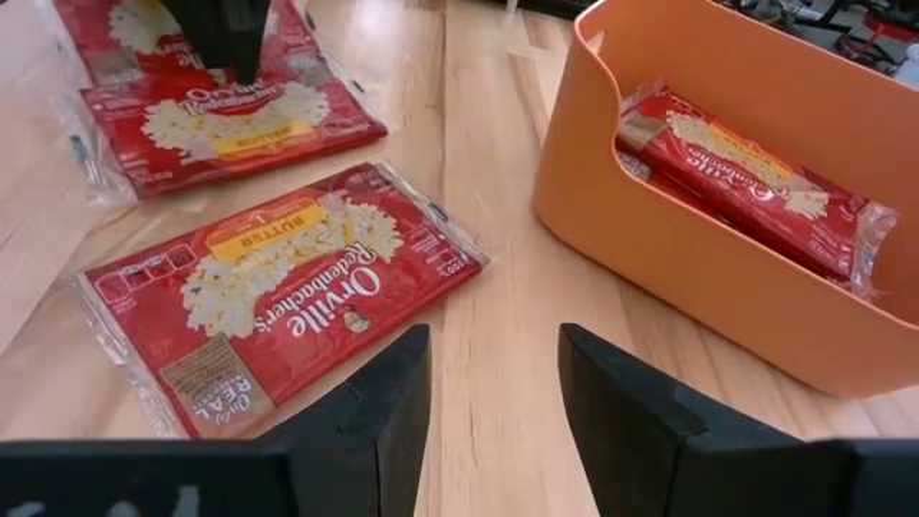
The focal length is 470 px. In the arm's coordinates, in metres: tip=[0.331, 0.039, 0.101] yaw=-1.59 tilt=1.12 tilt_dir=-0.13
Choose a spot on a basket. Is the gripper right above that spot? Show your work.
Basket: pixel (827, 114)
Where the gripper would land: (425, 487)
Error right in the image ≈ 0.255 m
Error up in the image ≈ 0.231 m
Image right, in the arm's axes = (cos(yaw), sin(yaw)) = (cos(-1.59), sin(-1.59)) = (-0.019, -1.000)
Image up, in the arm's axes = (-sin(yaw), cos(yaw)) = (1.000, -0.019)
Move = error right × image right + error up × image up = 0.255 × (-0.019, -1.000) + 0.231 × (1.000, -0.019) = (0.226, -0.259) m
Goal = tip + move = (0.331, 0.039) + (0.226, -0.259) = (0.557, -0.220) m
Length of the move = √(0.226² + (-0.259)²) = 0.344 m
Lined up (within 0.02 m)? 0.344 ≥ 0.02, so no
